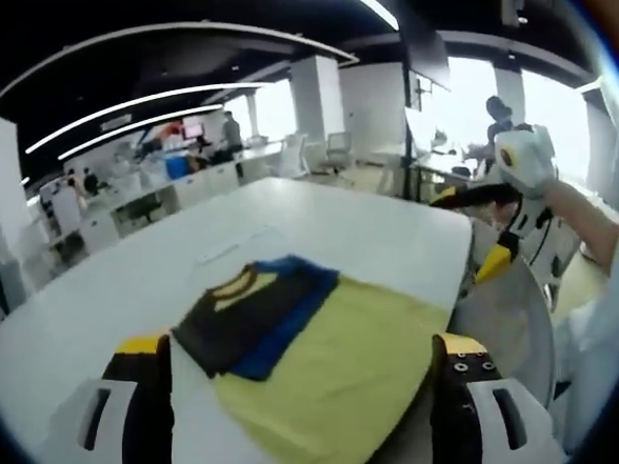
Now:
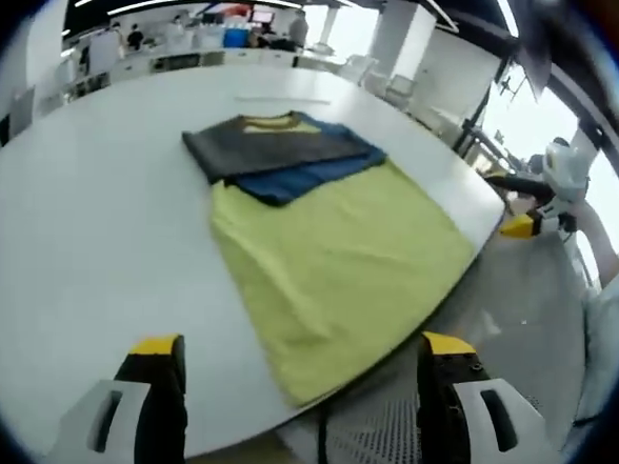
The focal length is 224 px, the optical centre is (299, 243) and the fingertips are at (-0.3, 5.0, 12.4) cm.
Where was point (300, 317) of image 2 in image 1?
[307, 450]
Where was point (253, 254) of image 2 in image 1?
[261, 423]
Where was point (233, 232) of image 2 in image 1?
[242, 412]
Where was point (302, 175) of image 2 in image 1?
[274, 339]
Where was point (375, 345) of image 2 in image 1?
[366, 447]
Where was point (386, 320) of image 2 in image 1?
[371, 427]
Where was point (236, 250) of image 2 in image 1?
[249, 424]
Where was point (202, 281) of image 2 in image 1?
[236, 447]
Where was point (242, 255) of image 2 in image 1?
[254, 425]
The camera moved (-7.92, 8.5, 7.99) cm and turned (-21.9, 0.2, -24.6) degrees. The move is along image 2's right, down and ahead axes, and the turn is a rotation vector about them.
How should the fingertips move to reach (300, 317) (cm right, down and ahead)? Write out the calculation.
In image 1: (307, 450)
Lens distortion: too large to triangulate
Depth ~ 17.4 cm
Right of the camera ~ 0.1 cm
Down from the camera ~ 6.0 cm
Offset = (right, down, depth) - fingertips = (0.1, 6.0, 17.4) - (-0.3, 5.0, 12.4) = (0.4, 1.0, 5.0) cm
If I closed now, would that point be between the fingertips? no
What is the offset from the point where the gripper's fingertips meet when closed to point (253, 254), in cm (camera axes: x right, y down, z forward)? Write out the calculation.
In image 1: (261, 423)
Lens distortion: too large to triangulate
Depth ~ 19.5 cm
Right of the camera = (x - centre x) * depth / focal length = (253 - 299) * 19.5 / 224 = -4.0 cm
Down from the camera = (y - centre y) * depth / focal length = (254 - 243) * 19.5 / 224 = 1.0 cm
Offset = (right, down, depth) - fingertips = (-4.0, 1.0, 19.5) - (-0.3, 5.0, 12.4) = (-3.7, -4.0, 7.1) cm
If I closed now, would that point be between the fingertips? no
